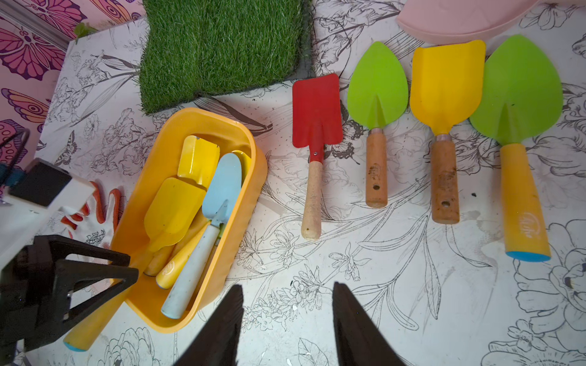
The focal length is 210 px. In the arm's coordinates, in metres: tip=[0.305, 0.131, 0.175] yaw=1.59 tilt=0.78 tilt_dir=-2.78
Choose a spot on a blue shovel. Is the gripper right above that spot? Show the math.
Blue shovel: pixel (222, 195)
Where the gripper would land: (333, 261)
Error right in the picture ~ -0.143 m
Error up in the picture ~ 0.078 m
Picture right, in the arm's axes = (cos(yaw), sin(yaw)) = (cos(1.59), sin(1.59)) = (-0.019, 1.000)
Picture up, in the arm's axes = (-sin(yaw), cos(yaw)) = (-1.000, -0.019)
Move = error right * picture right + error up * picture up = -0.143 * (-0.019, 1.000) + 0.078 * (-1.000, -0.019) = (-0.075, -0.144) m
Goal = tip + move = (0.305, 0.131) + (-0.075, -0.144) = (0.230, -0.013) m
Distance to move = sqrt((-0.075)**2 + (-0.144)**2) = 0.162 m
Lined up (within 0.02 m)? 0.162 >= 0.02, so no
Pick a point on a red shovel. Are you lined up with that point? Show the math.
Red shovel: pixel (316, 93)
Where the gripper would land: (333, 261)
Error right in the picture ~ -0.010 m
Error up in the picture ~ 0.202 m
Picture right, in the arm's axes = (cos(yaw), sin(yaw)) = (cos(1.59), sin(1.59)) = (-0.019, 1.000)
Picture up, in the arm's axes = (-sin(yaw), cos(yaw)) = (-1.000, -0.019)
Move = error right * picture right + error up * picture up = -0.010 * (-0.019, 1.000) + 0.202 * (-1.000, -0.019) = (-0.202, -0.014) m
Goal = tip + move = (0.305, 0.131) + (-0.202, -0.014) = (0.103, 0.117) m
Distance to move = sqrt((-0.202)**2 + (-0.014)**2) = 0.202 m
Lined up (within 0.02 m)? 0.202 >= 0.02, so no
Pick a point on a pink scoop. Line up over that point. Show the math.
Pink scoop: pixel (442, 22)
Where the gripper would land: (333, 261)
Error right in the picture ~ 0.150 m
Error up in the picture ~ 0.269 m
Picture right, in the arm's axes = (cos(yaw), sin(yaw)) = (cos(1.59), sin(1.59)) = (-0.019, 1.000)
Picture up, in the arm's axes = (-sin(yaw), cos(yaw)) = (-1.000, -0.019)
Move = error right * picture right + error up * picture up = 0.150 * (-0.019, 1.000) + 0.269 * (-1.000, -0.019) = (-0.272, 0.145) m
Goal = tip + move = (0.305, 0.131) + (-0.272, 0.145) = (0.033, 0.276) m
Distance to move = sqrt((-0.272)**2 + 0.145**2) = 0.308 m
Lined up to begin with (within 0.02 m)? 0.308 >= 0.02, so no
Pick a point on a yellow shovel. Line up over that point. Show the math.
Yellow shovel: pixel (448, 67)
Where the gripper would land: (333, 261)
Error right in the picture ~ 0.141 m
Error up in the picture ~ 0.196 m
Picture right, in the arm's axes = (cos(yaw), sin(yaw)) = (cos(1.59), sin(1.59)) = (-0.019, 1.000)
Picture up, in the arm's axes = (-sin(yaw), cos(yaw)) = (-1.000, -0.019)
Move = error right * picture right + error up * picture up = 0.141 * (-0.019, 1.000) + 0.196 * (-1.000, -0.019) = (-0.199, 0.137) m
Goal = tip + move = (0.305, 0.131) + (-0.199, 0.137) = (0.106, 0.268) m
Distance to move = sqrt((-0.199)**2 + 0.137**2) = 0.242 m
Lined up to begin with (within 0.02 m)? 0.242 >= 0.02, so no
